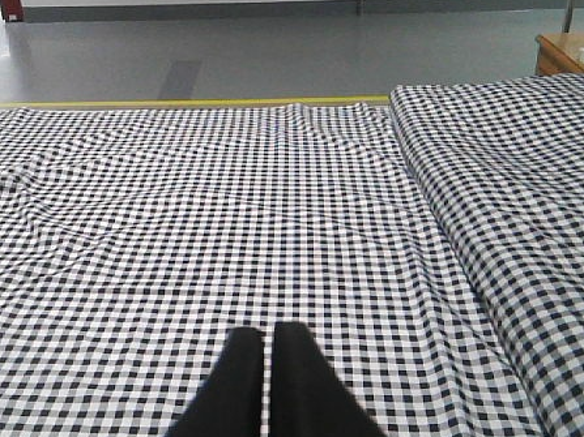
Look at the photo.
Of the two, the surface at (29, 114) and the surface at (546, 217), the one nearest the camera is the surface at (546, 217).
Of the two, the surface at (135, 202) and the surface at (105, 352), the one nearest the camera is the surface at (105, 352).
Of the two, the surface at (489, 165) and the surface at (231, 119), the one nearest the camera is the surface at (489, 165).
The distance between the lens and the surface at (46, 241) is 1003 millimetres.
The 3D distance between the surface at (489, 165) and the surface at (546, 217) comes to 192 millimetres.
